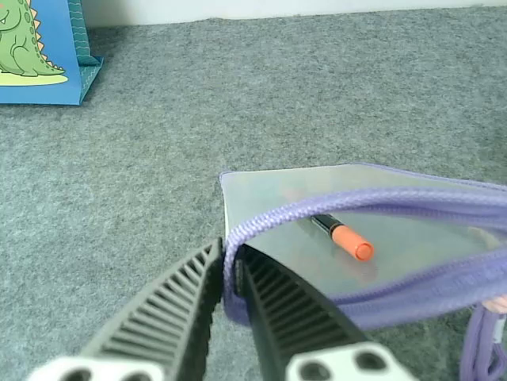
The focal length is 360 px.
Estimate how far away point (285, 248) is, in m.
0.27
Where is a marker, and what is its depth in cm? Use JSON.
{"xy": [341, 233], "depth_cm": 26.4}
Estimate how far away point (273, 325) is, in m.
0.09
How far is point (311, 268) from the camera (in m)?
0.26
